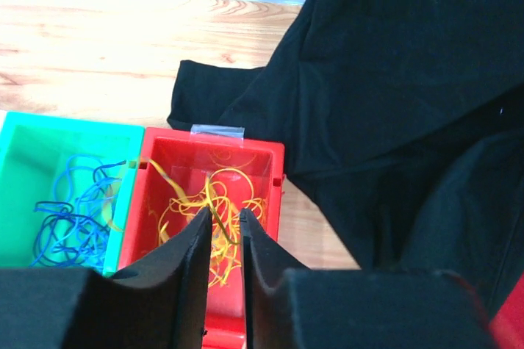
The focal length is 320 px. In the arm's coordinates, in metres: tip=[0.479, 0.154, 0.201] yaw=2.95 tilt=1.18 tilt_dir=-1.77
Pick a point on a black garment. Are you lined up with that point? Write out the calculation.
Black garment: at (408, 110)
Spot straight below the gripper: (230, 247)
Offset right in the image: about 0.133 m
Offset up in the image: about 0.089 m
Image right, in the arm's axes = (cos(yaw), sin(yaw)) = (cos(2.95), sin(2.95)) = (-0.982, 0.190)
Image up, in the arm's axes = (-sin(yaw), cos(yaw)) = (-0.190, -0.982)
Move = offset right * image right + offset up * image up = 0.133 * (-0.982, 0.190) + 0.089 * (-0.190, -0.982) = (-0.148, -0.062) m
New position = tip + move = (0.479, 0.154) + (-0.148, -0.062) = (0.331, 0.092) m
Distance to move = sqrt((-0.148)^2 + (-0.062)^2) = 0.160 m
Lined up (within 0.02 m)? 0.160 >= 0.02, so no
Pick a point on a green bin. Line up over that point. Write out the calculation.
Green bin: at (63, 121)
Spot straight below the gripper: (230, 247)
Offset right in the image: about -0.142 m
Offset up in the image: about 0.098 m
Image right, in the arm's axes = (cos(yaw), sin(yaw)) = (cos(2.95), sin(2.95)) = (-0.982, 0.190)
Image up, in the arm's axes = (-sin(yaw), cos(yaw)) = (-0.190, -0.982)
Move = offset right * image right + offset up * image up = -0.142 * (-0.982, 0.190) + 0.098 * (-0.190, -0.982) = (0.121, -0.123) m
New position = tip + move = (0.479, 0.154) + (0.121, -0.123) = (0.600, 0.031) m
Distance to move = sqrt(0.121^2 + (-0.123)^2) = 0.173 m
Already lined up (within 0.02 m)? 0.173 >= 0.02, so no
